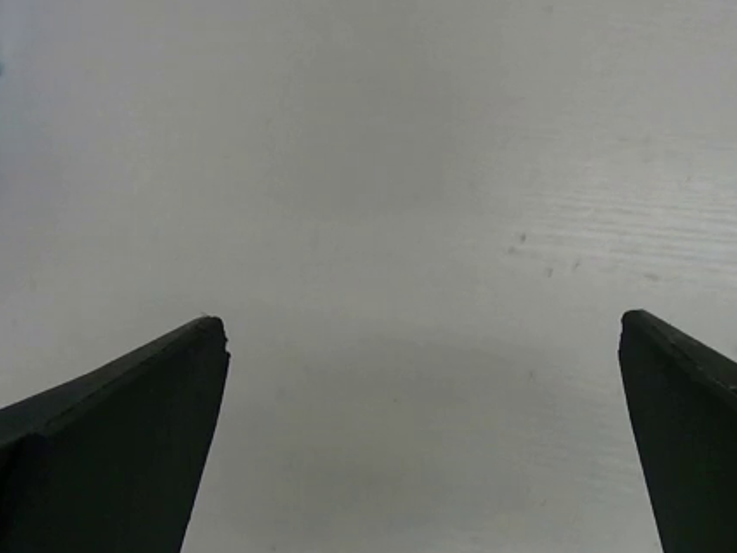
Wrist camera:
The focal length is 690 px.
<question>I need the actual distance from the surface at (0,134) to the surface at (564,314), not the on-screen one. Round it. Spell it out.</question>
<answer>twenty-eight centimetres</answer>
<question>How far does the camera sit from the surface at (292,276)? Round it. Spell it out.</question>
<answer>thirty-one centimetres</answer>
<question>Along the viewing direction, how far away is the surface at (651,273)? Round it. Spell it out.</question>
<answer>twenty-eight centimetres</answer>
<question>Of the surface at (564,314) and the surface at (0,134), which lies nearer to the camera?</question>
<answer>the surface at (564,314)</answer>
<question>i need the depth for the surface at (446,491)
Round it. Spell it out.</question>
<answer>thirty centimetres</answer>
